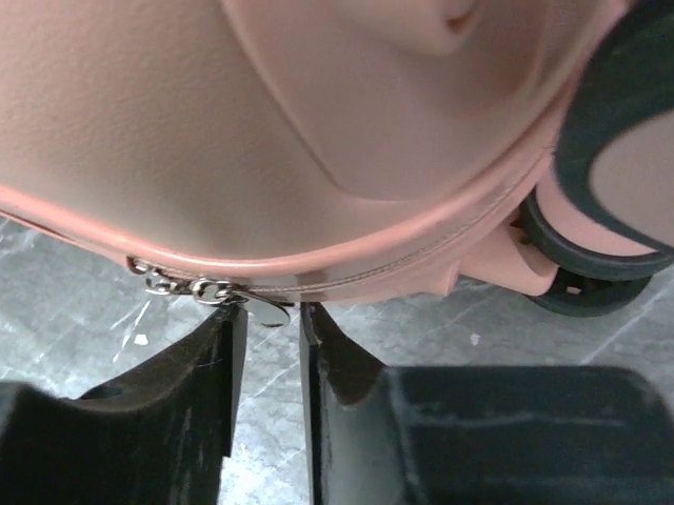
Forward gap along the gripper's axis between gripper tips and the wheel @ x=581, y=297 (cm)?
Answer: 1.9cm
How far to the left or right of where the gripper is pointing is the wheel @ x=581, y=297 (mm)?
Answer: 120mm to the right
